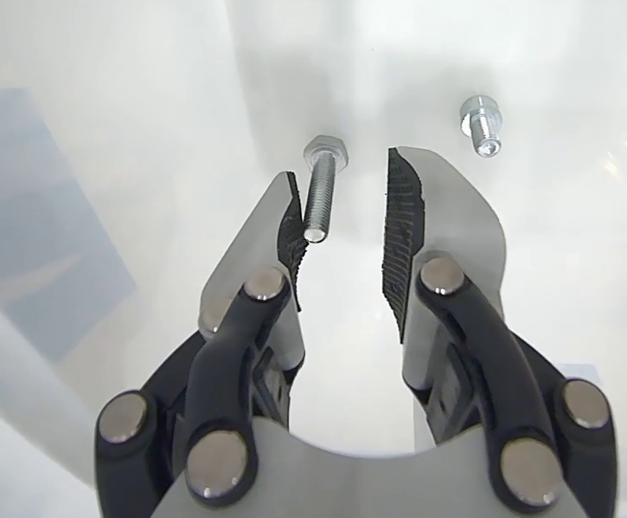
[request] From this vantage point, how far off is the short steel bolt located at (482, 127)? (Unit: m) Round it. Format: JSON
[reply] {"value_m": 0.12}
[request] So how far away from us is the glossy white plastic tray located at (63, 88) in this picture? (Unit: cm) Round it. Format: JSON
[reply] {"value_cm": 14}
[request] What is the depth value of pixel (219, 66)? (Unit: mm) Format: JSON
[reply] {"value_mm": 125}
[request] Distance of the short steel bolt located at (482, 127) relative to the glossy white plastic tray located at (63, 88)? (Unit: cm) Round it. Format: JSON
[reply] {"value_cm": 13}
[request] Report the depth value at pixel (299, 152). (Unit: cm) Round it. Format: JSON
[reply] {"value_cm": 15}
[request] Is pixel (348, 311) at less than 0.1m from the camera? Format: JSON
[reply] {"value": false}
